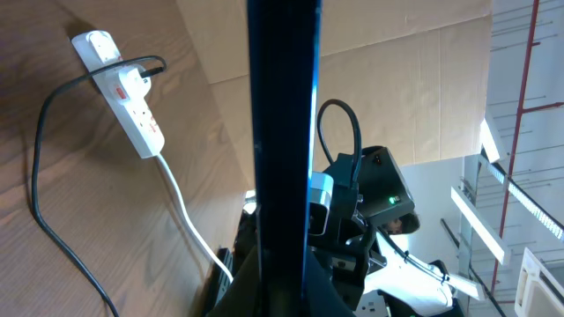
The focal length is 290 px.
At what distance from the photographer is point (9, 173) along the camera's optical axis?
0.950ft

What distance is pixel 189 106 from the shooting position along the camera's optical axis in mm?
728

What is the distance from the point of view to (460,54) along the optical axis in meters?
0.768

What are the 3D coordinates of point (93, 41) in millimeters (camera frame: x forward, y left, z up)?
(397, 267, 164)

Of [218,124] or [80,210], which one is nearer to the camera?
[80,210]

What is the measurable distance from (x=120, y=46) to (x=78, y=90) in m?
0.150

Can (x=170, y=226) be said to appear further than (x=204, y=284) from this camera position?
No

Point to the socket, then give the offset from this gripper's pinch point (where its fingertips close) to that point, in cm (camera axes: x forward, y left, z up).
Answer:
(128, 92), offset (32.0, 22.7, 13.2)

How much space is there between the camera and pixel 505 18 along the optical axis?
286.8 cm

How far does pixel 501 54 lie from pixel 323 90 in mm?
3236

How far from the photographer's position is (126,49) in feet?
1.702

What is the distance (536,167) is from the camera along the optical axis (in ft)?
11.808

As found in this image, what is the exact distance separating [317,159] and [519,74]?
11.195 feet

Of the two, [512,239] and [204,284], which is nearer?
[204,284]

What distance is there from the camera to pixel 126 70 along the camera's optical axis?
1.364 feet

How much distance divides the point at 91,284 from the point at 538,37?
13.438 feet

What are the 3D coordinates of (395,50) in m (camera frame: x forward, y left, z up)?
(0.782, -0.305, 0.298)

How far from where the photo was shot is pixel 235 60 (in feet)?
2.804
